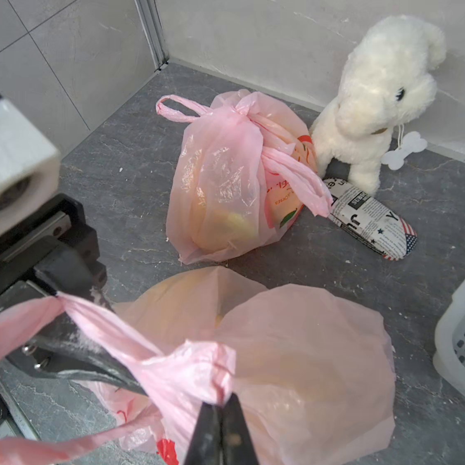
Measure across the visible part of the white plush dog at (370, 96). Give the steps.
True size ≈ 10.0 cm
Edges: (340, 80), (413, 119)
Size in the image = √((413 − 340)² + (119 − 80)²) = 83 px
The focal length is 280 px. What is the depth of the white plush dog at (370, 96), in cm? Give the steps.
Distance = focal length × true size / size in the image = 280 × 10.0 / 83 = 33.7 cm
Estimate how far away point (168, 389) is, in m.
0.094
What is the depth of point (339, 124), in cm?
35.4
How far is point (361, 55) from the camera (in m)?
0.314
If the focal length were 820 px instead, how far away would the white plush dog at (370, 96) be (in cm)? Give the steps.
Distance = focal length × true size / size in the image = 820 × 10.0 / 83 = 98.8 cm
